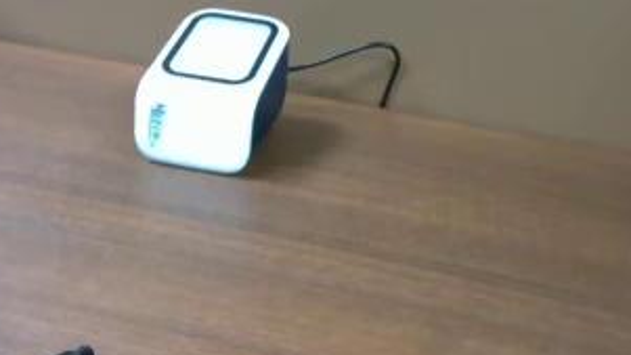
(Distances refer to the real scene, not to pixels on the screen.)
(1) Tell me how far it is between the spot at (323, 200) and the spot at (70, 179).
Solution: 17.6 centimeters or so.
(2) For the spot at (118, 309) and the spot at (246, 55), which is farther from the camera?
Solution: Farther: the spot at (246, 55)
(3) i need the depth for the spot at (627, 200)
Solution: The depth is 50.6 centimeters.
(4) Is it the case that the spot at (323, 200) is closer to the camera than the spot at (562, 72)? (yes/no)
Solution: yes
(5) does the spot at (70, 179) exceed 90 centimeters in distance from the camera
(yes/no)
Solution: no
